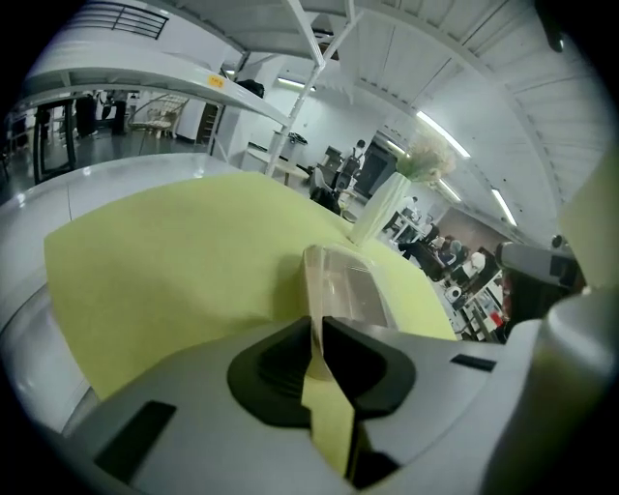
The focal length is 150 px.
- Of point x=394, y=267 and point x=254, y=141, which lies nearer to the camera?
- Point x=394, y=267 is closer.
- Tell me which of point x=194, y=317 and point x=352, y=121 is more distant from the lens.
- Point x=352, y=121 is further.
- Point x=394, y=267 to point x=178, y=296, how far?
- Around 51.0 cm.
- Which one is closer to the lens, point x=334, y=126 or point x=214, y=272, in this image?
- Point x=214, y=272, I think.
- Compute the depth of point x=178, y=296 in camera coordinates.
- I'd estimate 11.4 cm.
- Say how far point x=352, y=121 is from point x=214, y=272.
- Straight line: 503.2 cm.
